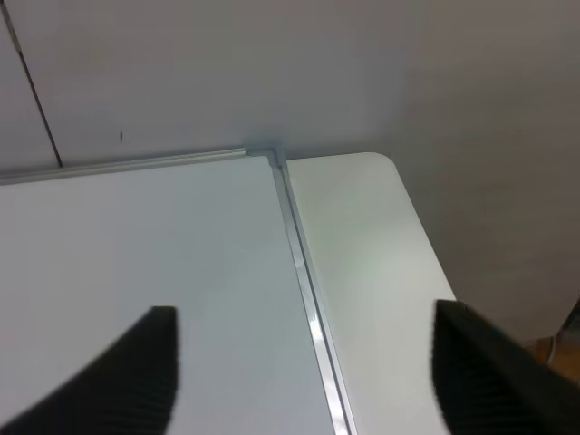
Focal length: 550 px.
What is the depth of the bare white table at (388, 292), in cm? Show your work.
Actual span ≈ 13.5 cm
Opposite edges: (322, 309), (446, 278)
Span in the image = √((446 - 322)² + (309 - 278)²) = 128 px
Depth = focal length · actual span / span in the image = 550 · 13.5 / 128 = 58.0 cm
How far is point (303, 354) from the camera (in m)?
0.496
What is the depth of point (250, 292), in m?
0.542
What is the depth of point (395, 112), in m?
0.678
